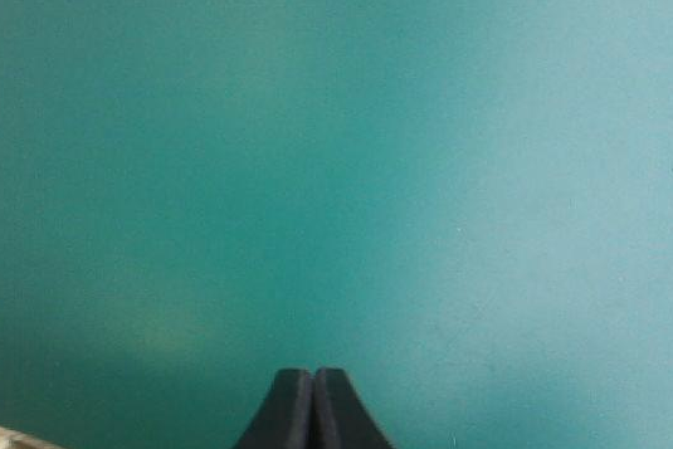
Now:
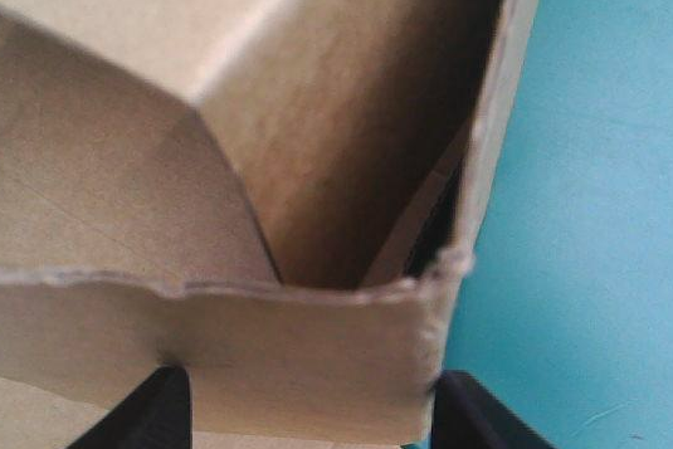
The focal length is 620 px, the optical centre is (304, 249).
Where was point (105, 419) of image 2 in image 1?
on the gripper
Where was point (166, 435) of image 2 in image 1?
on the gripper
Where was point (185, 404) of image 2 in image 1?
on the gripper
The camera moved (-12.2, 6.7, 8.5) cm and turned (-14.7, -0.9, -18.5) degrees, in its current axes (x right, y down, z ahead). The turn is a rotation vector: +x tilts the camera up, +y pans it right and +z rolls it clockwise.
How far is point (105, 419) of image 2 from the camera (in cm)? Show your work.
Match in image 1: it moves with the camera, so can't triangulate
Depth by eye ~ 9.6 cm
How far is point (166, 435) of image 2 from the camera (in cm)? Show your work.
Match in image 1: it moves with the camera, so can't triangulate
Depth by eye ~ 10.3 cm
